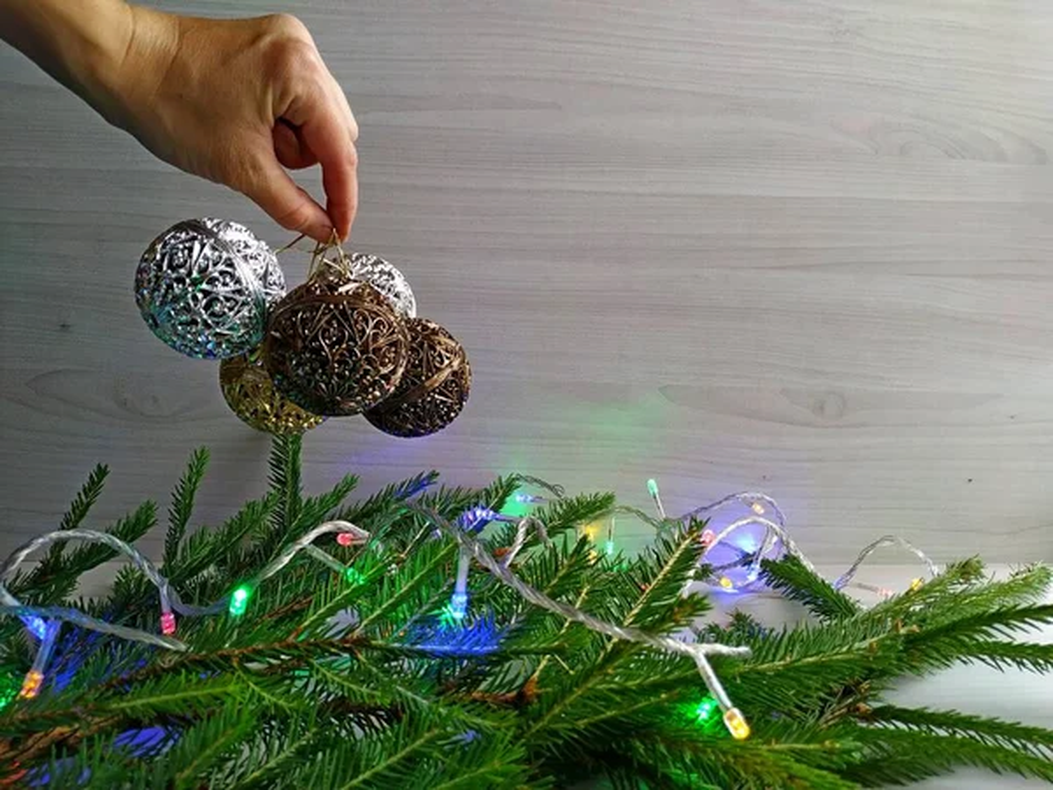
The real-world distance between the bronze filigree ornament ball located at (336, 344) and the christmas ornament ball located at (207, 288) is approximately 7 centimeters.
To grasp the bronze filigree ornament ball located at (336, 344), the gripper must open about 6 centimeters.
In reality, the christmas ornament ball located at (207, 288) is 6 centimeters wide.
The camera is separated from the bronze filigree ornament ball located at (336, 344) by 53 centimeters.
